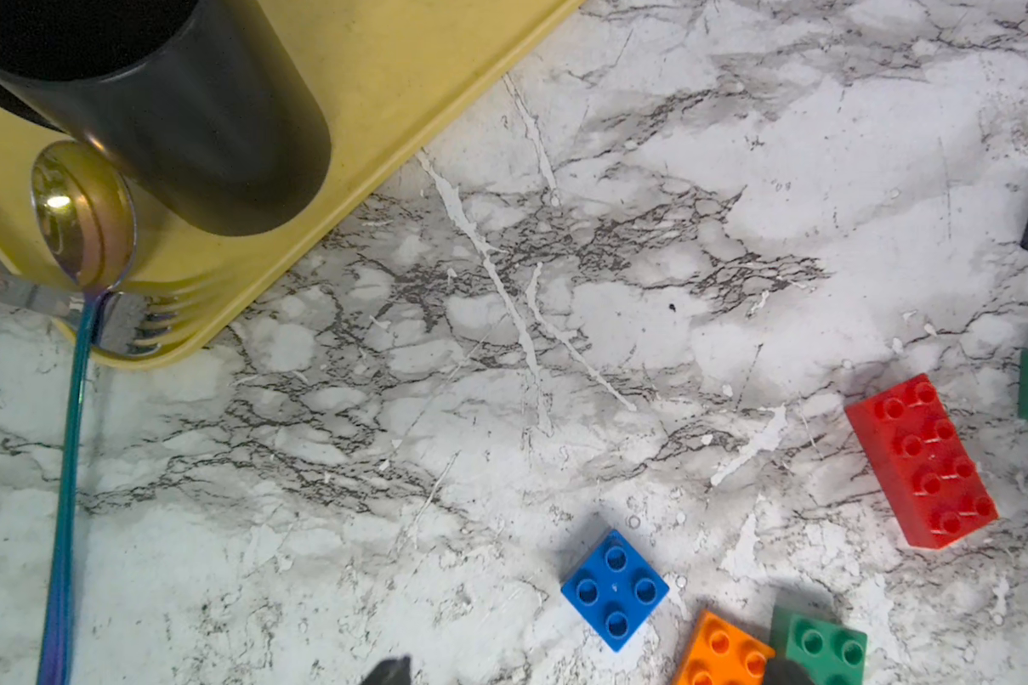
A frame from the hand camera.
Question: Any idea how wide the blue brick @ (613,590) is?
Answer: roughly 3.1 centimetres

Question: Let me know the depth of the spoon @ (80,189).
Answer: roughly 21.9 centimetres

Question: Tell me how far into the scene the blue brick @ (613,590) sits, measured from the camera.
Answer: roughly 21.9 centimetres

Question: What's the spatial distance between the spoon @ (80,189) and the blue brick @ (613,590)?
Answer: roughly 25.1 centimetres

